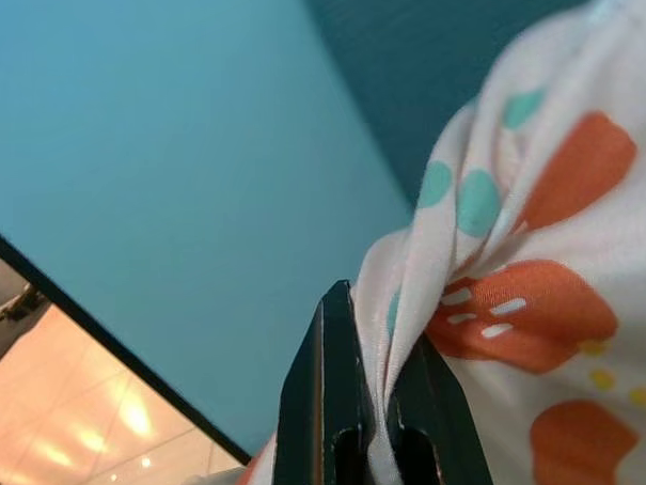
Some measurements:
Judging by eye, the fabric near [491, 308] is 92 millimetres from the camera.
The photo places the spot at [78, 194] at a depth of 422 millimetres.
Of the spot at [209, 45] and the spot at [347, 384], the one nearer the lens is the spot at [347, 384].
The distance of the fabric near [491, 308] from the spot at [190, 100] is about 373 millimetres.
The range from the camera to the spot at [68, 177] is 415 millimetres.
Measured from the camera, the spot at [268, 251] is 465 millimetres away.
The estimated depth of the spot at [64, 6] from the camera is 358 millimetres.
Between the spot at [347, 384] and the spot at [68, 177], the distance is 433 millimetres.
